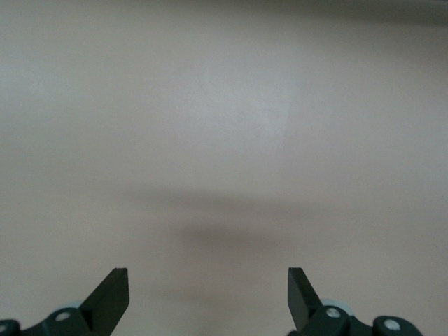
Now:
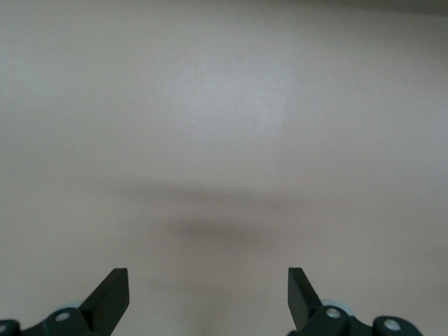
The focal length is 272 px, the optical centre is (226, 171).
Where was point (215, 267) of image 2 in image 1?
[217, 275]
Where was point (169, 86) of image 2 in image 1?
[173, 97]
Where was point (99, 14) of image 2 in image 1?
[109, 29]
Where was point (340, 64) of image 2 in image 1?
[343, 76]
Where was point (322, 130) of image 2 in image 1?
[325, 141]
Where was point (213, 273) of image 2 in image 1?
[214, 281]
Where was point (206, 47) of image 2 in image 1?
[210, 60]
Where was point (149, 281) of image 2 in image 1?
[152, 287]
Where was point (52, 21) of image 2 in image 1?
[65, 36]
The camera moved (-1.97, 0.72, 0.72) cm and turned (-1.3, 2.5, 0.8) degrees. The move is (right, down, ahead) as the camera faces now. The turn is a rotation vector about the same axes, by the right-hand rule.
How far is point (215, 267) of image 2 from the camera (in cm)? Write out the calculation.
Same point in image 1: (217, 275)
Lens distortion: small
Without the rotation = (217, 275) rotated by (1.3, -2.5, -0.8) degrees = (207, 268)
Parallax in x = 207 - 215 = -8 px, too small to triangulate
Depth ≈ 60.1 cm
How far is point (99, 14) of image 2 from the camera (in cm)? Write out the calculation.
Same point in image 1: (109, 29)
Lens distortion: small
Without the rotation = (109, 29) rotated by (1.3, -2.5, -0.8) degrees = (91, 20)
Parallax in x = 91 - 99 = -8 px, too small to triangulate
Depth ≈ 52.8 cm
